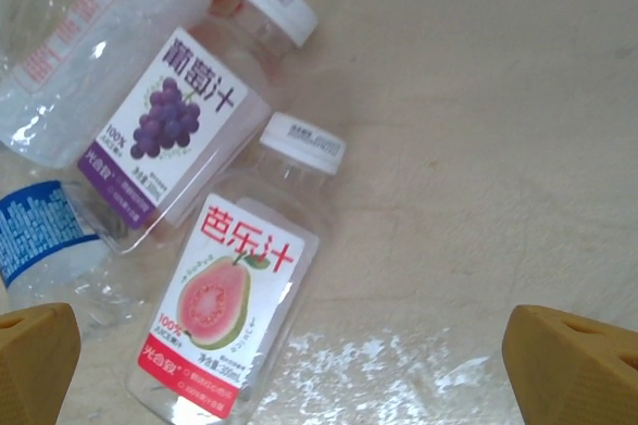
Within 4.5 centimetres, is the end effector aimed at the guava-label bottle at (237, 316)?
no

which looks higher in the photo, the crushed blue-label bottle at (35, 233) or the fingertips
the crushed blue-label bottle at (35, 233)

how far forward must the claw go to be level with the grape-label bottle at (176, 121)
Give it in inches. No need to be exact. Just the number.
5

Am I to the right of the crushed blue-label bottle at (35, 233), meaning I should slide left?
yes

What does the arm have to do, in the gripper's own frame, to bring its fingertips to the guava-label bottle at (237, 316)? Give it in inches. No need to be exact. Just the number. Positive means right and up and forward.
[-1, -3, 3]

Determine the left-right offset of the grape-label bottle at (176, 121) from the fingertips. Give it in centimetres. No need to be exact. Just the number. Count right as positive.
-6

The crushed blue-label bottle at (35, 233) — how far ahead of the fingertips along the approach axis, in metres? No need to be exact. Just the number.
0.11

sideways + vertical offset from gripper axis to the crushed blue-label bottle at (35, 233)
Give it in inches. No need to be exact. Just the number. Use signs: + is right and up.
[-5, -2]

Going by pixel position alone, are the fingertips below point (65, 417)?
no

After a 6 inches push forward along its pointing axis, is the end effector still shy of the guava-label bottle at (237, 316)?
no

